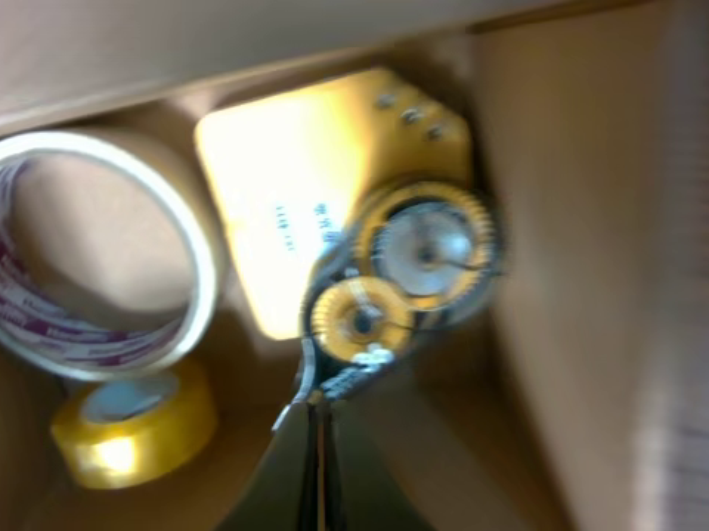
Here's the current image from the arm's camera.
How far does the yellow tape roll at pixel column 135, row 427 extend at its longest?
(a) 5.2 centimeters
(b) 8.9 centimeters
(a)
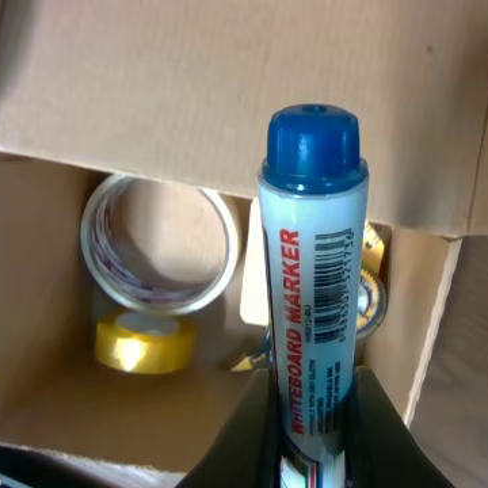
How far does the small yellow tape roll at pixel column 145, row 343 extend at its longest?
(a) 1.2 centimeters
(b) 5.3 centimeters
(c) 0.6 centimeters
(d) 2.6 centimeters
(b)
